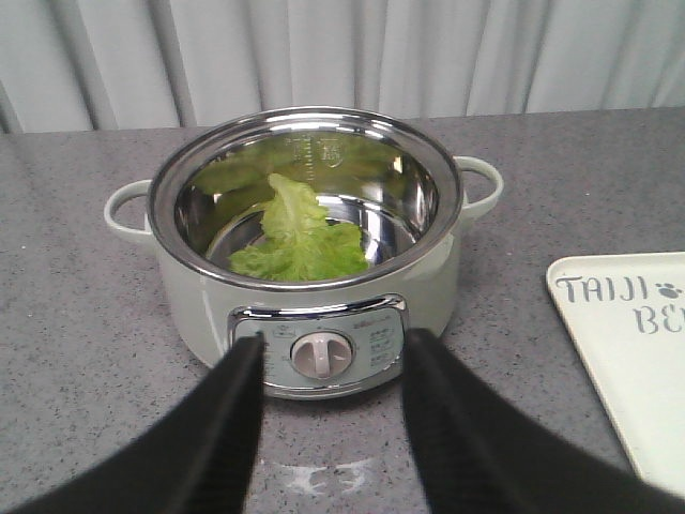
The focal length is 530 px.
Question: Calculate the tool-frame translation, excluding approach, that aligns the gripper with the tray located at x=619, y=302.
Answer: 259 mm to the right, 155 mm down

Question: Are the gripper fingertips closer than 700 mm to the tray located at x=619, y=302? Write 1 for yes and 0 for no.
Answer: 1

